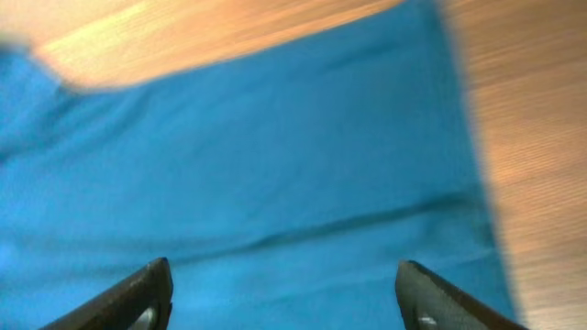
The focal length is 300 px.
Is pixel (198, 291) less than 60 centimeters from the camera? Return a boolean.
True
Pixel (255, 94) or pixel (291, 272): which one is farther away from the camera?
Pixel (255, 94)
Let me check the distance from pixel (255, 94) to pixel (198, 291).
18.9 centimeters
